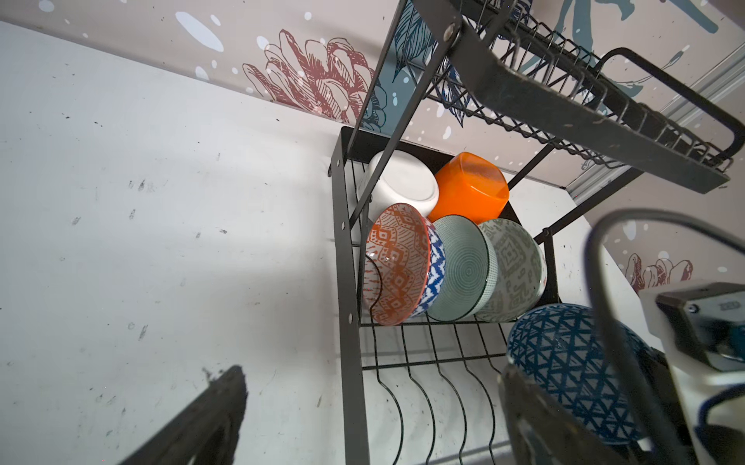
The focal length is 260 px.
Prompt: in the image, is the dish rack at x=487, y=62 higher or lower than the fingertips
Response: higher

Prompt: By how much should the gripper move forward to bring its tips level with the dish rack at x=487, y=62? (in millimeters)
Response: 82

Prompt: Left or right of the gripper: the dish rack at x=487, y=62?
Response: right

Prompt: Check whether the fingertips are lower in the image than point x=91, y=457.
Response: no

